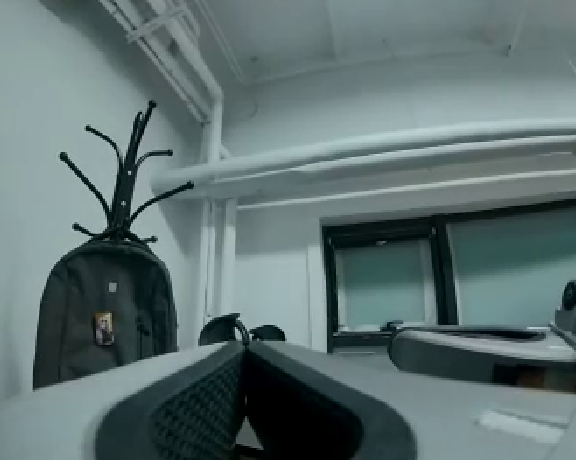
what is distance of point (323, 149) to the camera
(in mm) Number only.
1486
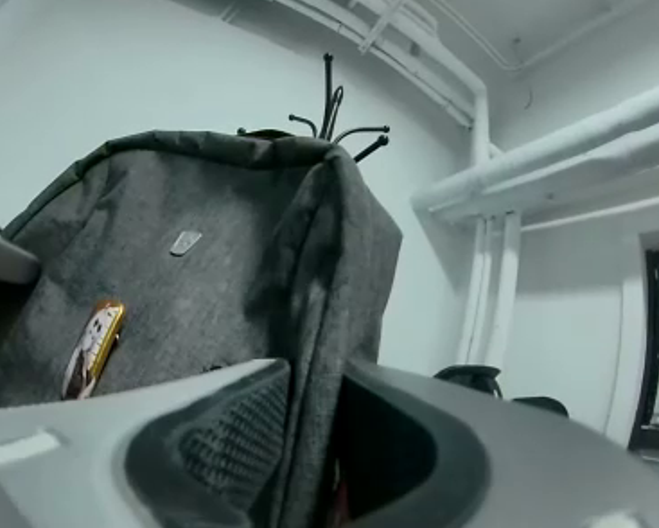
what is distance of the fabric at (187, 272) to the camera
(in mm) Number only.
151
